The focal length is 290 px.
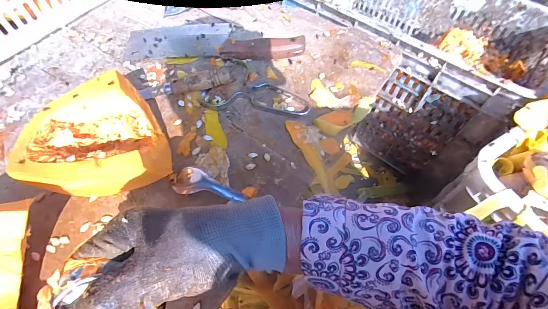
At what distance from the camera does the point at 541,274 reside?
0.162 metres

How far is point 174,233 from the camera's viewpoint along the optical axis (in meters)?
0.175

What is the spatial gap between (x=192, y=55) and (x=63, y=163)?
24.4cm

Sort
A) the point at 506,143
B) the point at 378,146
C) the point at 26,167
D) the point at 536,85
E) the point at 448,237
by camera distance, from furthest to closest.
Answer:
the point at 378,146
the point at 536,85
the point at 506,143
the point at 26,167
the point at 448,237

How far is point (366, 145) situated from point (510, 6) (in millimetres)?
416

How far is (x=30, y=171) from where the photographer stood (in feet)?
0.903

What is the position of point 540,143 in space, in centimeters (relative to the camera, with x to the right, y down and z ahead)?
(33.9, -1.5, 36.9)

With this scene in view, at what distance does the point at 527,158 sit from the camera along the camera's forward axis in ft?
1.170

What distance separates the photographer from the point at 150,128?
1.130 feet

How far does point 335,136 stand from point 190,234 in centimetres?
24.4

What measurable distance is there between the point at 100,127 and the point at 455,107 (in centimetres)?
53.1

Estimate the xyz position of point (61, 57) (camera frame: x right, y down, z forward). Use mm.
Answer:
(-344, -156, 470)

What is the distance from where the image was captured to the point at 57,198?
345 millimetres

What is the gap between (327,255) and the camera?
18.7 cm

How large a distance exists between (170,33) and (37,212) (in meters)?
0.322

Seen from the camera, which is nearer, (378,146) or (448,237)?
(448,237)

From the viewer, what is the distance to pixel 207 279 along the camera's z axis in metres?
0.171

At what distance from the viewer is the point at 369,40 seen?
18.87 inches

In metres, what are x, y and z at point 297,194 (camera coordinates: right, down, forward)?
(0.027, 0.046, 0.335)

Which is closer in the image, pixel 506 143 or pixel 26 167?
pixel 26 167

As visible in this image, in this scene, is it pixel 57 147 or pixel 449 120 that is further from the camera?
pixel 449 120

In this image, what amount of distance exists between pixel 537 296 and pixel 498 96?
37.8cm

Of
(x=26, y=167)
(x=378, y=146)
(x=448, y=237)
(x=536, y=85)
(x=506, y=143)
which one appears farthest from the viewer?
(x=378, y=146)
